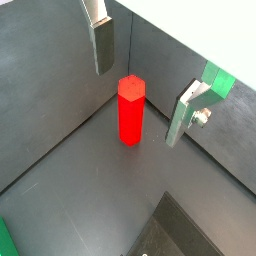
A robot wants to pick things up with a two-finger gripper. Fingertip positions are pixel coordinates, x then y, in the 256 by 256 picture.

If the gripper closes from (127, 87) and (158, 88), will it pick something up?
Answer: No

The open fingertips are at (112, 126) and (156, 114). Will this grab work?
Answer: No

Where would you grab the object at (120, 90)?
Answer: [[112, 103], [149, 105]]

